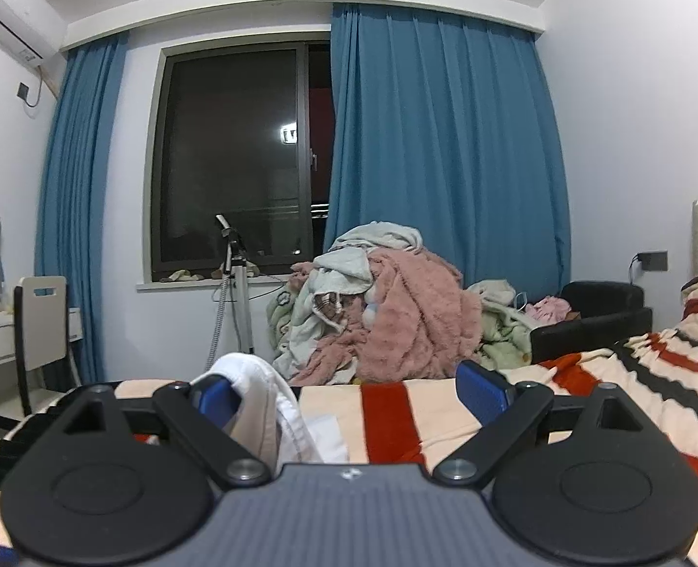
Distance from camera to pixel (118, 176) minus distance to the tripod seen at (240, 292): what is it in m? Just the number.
0.26
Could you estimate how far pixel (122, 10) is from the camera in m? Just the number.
1.43
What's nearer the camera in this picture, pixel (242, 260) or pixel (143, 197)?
pixel (242, 260)
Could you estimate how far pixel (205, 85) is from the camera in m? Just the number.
1.84
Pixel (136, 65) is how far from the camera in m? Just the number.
1.70
